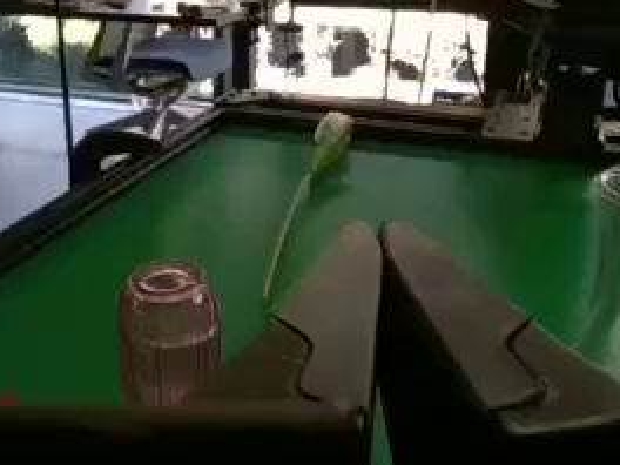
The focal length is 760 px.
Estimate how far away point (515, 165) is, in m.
0.720
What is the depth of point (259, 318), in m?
0.463
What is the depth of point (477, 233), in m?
0.579
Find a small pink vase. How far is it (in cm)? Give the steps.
Pixel: (170, 332)
Endpoints: (120, 333), (219, 333)
Size in pixels = 219 − 120 = 99 px
True size ≈ 4.1 cm
Depth = focal length × true size / size in pixels = 760 × 4.1 / 99 = 31.5 cm
